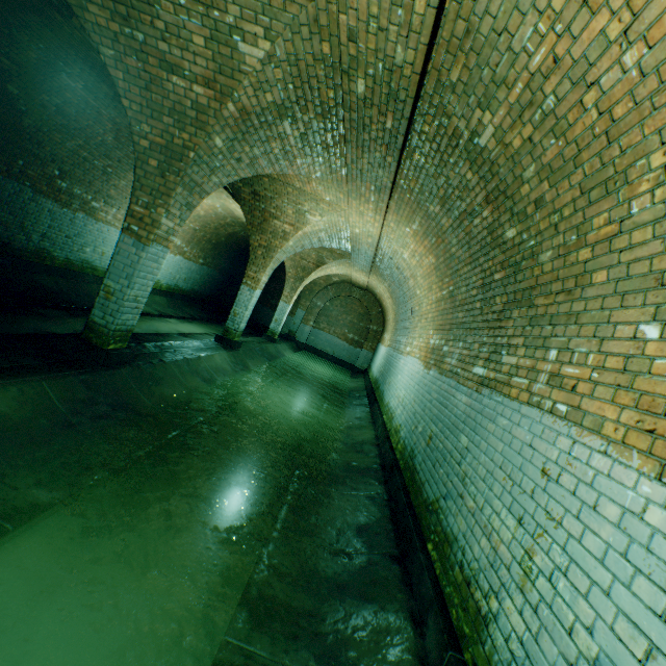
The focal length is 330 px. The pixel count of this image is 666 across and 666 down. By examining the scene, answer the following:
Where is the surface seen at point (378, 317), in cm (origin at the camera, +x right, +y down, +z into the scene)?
(259, -86, 1903)

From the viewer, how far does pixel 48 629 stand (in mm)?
1975

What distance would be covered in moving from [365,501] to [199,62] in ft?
18.5

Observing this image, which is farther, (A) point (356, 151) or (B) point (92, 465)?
(A) point (356, 151)

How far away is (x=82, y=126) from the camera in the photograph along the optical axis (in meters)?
7.54

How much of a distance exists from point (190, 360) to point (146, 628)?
5.15 m

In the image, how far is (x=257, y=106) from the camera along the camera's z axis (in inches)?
161

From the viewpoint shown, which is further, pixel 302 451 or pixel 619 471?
pixel 302 451

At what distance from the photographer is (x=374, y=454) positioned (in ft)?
20.0

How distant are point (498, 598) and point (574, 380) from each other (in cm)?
146

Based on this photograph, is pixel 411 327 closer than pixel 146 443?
No

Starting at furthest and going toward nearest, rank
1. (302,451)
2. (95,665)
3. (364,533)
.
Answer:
(302,451) > (364,533) > (95,665)

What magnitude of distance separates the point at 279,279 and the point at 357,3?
691 inches

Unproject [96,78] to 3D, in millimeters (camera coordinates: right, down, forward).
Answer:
(-4535, -4874, 6379)

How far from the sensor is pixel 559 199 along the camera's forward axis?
2596 mm

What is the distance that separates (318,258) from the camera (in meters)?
13.5

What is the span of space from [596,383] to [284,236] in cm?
821

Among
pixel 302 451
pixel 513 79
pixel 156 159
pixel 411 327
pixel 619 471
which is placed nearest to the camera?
pixel 619 471

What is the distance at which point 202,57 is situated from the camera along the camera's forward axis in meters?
3.65

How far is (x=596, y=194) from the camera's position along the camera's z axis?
222 centimetres

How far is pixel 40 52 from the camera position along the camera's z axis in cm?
578

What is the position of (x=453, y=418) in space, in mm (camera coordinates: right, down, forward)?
(1423, 1017, 3943)

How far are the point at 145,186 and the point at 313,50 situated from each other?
2791mm
